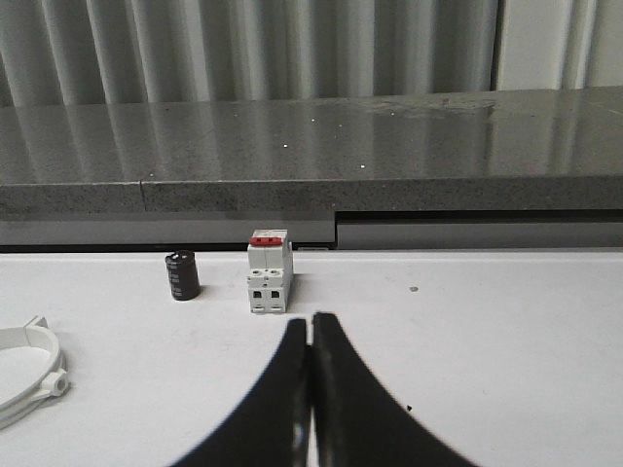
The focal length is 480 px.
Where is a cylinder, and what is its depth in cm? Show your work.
Location: (180, 263)
Endpoints: (178, 251), (186, 299)
Span in the image = sqrt((186 - 178)**2 + (299 - 251)**2) = 49 px
True span ~ 5.2 cm
Distance = focal length * true span / span in the image = 480 * 5.2 / 49 = 50.9 cm
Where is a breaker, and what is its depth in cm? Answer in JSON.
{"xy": [269, 279], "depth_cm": 46.4}
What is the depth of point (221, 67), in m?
1.157
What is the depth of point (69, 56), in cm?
116.6
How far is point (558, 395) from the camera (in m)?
0.367
